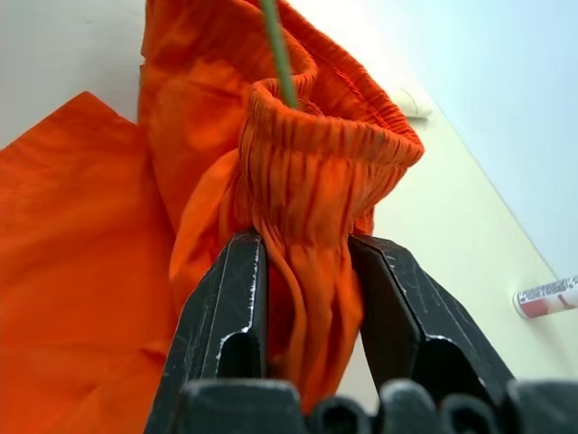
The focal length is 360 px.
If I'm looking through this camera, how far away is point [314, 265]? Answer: 0.075 metres
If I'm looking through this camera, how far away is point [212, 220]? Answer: 0.105 metres
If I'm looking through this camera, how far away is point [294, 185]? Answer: 0.074 metres
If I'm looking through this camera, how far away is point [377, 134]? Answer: 0.073 metres
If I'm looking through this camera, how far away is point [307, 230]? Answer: 0.076 metres
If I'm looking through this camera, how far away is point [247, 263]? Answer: 0.070 metres
